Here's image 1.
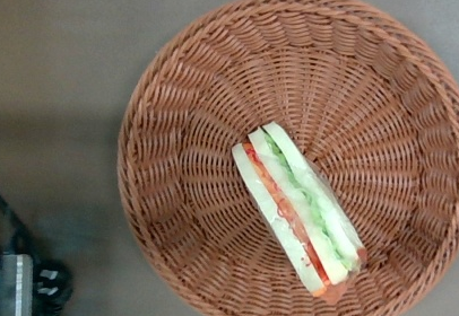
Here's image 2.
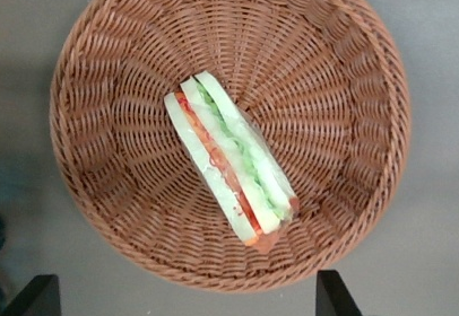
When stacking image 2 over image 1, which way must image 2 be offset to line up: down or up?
Down.
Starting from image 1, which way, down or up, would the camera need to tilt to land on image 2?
Down.
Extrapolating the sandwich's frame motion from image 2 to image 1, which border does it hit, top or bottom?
Bottom.
